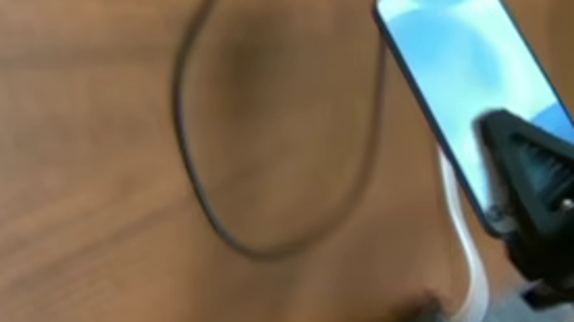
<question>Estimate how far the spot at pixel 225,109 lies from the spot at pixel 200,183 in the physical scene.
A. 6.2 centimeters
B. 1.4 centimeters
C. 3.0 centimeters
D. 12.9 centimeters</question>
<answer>A</answer>
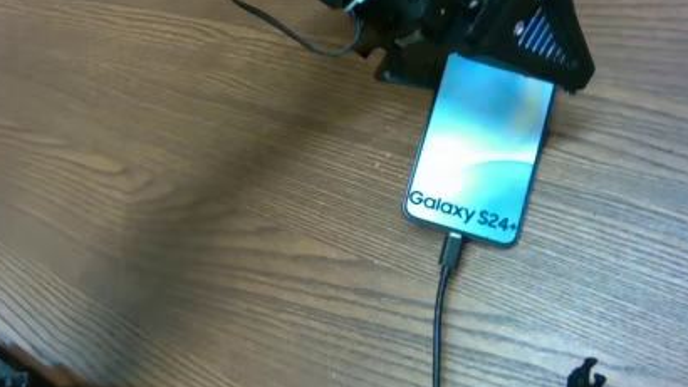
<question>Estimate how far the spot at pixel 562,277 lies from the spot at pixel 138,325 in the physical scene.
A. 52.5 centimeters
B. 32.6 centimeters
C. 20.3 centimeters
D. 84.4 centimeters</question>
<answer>B</answer>
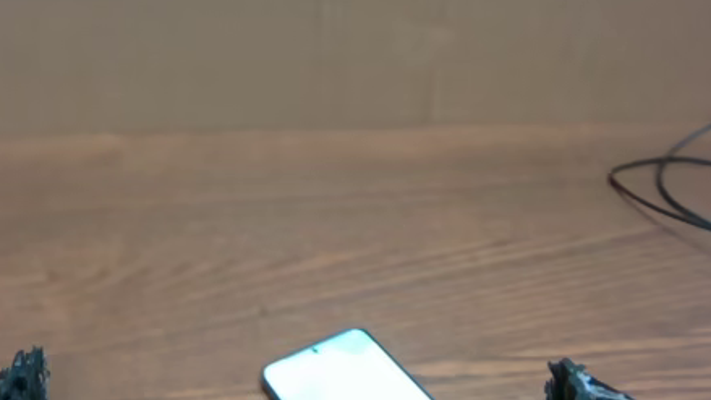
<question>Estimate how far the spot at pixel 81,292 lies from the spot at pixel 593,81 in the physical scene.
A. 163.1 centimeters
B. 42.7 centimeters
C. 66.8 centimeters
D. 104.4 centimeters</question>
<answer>C</answer>
